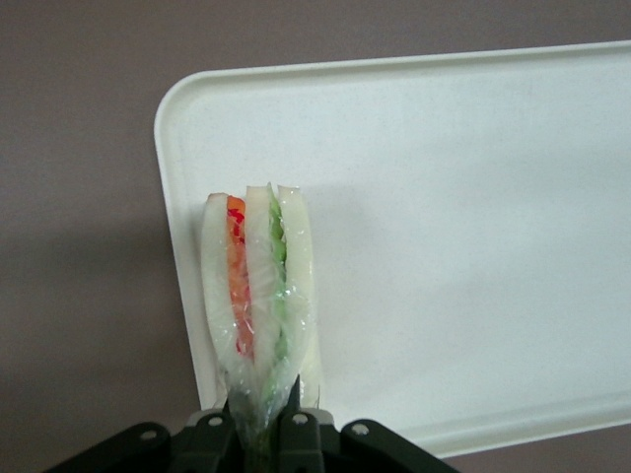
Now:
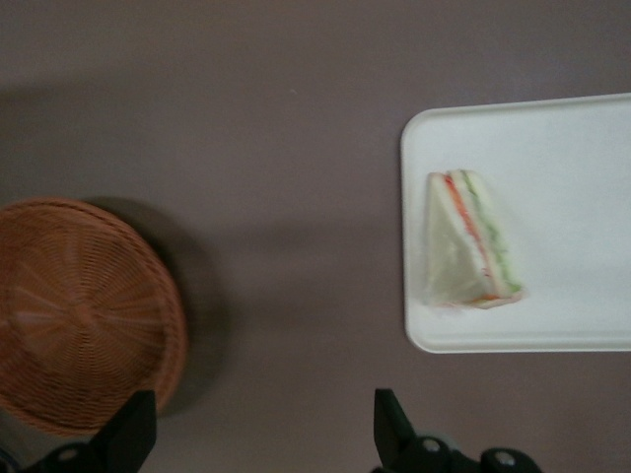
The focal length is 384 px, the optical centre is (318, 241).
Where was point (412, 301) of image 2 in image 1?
hidden
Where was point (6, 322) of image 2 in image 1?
out of view
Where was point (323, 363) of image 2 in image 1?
out of view
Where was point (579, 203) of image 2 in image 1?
[461, 227]
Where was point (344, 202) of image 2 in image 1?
[62, 248]
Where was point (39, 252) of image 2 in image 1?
out of view
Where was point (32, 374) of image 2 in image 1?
out of view
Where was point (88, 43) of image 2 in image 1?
out of view
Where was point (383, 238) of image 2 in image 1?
[146, 309]
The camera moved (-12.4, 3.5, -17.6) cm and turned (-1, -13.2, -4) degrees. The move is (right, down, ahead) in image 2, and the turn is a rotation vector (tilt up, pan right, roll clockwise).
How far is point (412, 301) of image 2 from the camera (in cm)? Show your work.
Same point in image 1: hidden, so can't triangulate
Depth ≈ 43.3 cm
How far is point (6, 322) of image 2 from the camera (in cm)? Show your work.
Same point in image 1: out of view, so can't triangulate
Depth ≈ 48.7 cm
